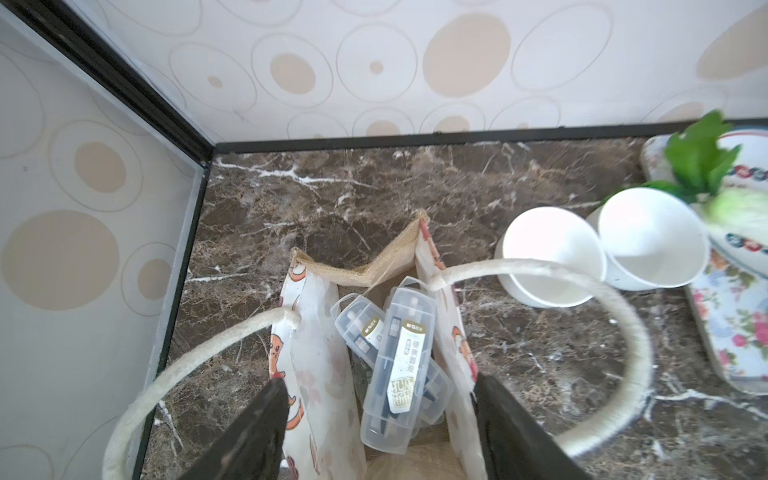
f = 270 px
If I nudge the gripper to the left, will it move away from the marble located at (332,202)? Answer in JSON.
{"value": false}
Should the bag located at (324,451) go down or up in the frame in order to reach the marble located at (332,202)? Answer in JSON.
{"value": "up"}
Is the bag located at (324,451) positioned nearer to the camera than the marble located at (332,202), or farther away from it? Answer with closer or farther. Answer in JSON.
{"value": "closer"}
To align with the stationary gripper, must the bag located at (324,451) move right? Answer in JSON.
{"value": true}
